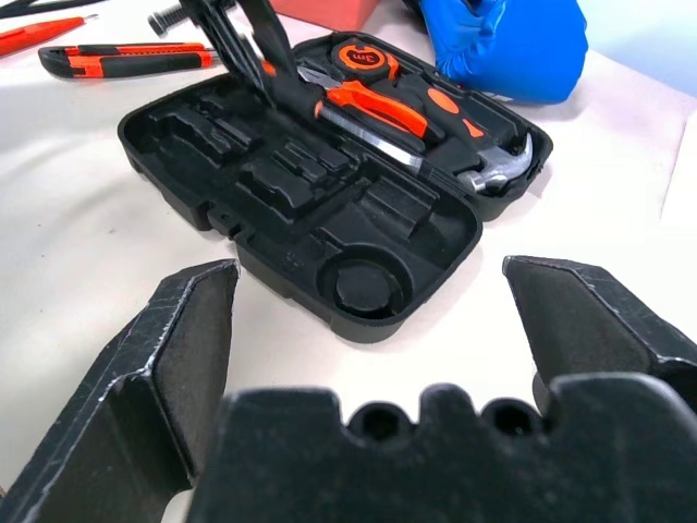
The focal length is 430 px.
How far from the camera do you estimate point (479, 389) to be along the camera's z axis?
23.9 centimetres

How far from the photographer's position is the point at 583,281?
7.5 cm

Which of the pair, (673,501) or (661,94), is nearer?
(673,501)

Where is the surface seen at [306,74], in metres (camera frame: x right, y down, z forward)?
(-0.035, -0.156, 0.369)

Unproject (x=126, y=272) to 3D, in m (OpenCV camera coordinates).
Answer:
(-0.126, 0.009, 0.245)

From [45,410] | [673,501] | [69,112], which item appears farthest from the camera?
[69,112]

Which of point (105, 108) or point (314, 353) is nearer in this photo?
point (314, 353)

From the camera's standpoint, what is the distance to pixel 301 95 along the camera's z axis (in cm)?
33.3

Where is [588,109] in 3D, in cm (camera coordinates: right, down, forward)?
(25.9, -15.9, 46.5)

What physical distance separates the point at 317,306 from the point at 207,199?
0.10m

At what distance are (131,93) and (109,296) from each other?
0.20m

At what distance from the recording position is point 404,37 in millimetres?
495

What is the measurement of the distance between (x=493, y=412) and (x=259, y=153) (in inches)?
11.14

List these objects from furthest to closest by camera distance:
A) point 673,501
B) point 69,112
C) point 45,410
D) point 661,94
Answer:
point 661,94 → point 69,112 → point 45,410 → point 673,501

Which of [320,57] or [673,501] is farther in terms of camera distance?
[320,57]

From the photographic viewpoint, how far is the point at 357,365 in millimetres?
236

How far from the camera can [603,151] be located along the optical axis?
41.7 centimetres

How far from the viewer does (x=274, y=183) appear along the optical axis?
11.23 inches

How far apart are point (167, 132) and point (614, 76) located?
0.53m

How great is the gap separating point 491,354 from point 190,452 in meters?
0.22

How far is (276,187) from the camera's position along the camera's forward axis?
0.927 feet

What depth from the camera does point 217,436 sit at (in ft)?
0.18

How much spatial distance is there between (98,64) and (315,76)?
177 mm
